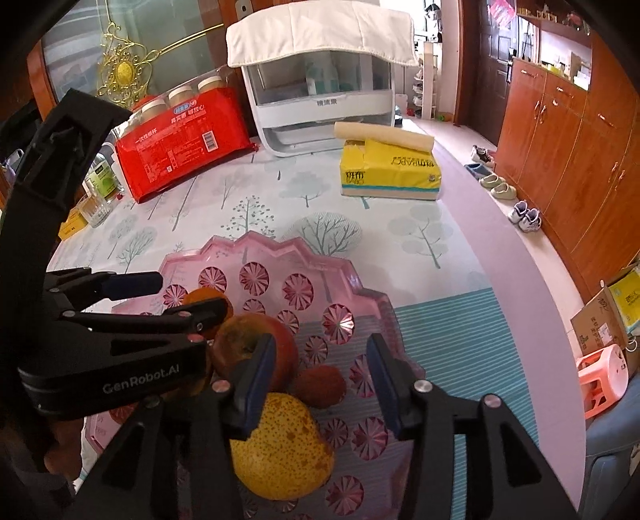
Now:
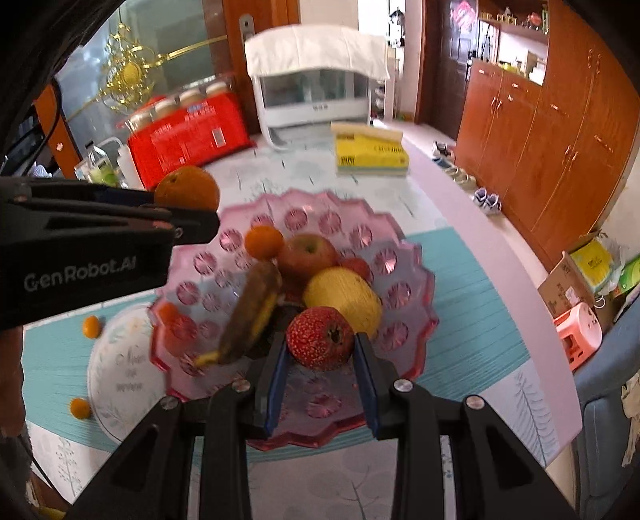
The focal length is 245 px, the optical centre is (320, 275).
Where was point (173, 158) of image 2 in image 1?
[160, 166]
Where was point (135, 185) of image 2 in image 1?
[127, 192]
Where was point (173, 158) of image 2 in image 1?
[159, 167]
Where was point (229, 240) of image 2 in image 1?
[173, 300]
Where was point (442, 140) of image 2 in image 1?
[482, 145]
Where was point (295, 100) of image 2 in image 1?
[299, 94]
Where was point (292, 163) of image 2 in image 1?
[289, 174]
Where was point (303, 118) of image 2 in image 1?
[305, 116]
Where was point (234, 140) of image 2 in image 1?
[229, 144]
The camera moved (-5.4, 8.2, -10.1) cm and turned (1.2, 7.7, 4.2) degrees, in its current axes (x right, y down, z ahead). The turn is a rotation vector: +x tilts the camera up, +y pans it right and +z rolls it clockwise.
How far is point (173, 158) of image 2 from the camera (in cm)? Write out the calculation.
Same point in image 1: (159, 167)
Lens distortion: too large to triangulate
Estimated depth ≈ 44.5 cm
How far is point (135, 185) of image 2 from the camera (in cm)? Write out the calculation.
Same point in image 1: (127, 192)
Lens distortion: too large to triangulate
Estimated depth ≈ 51.0 cm
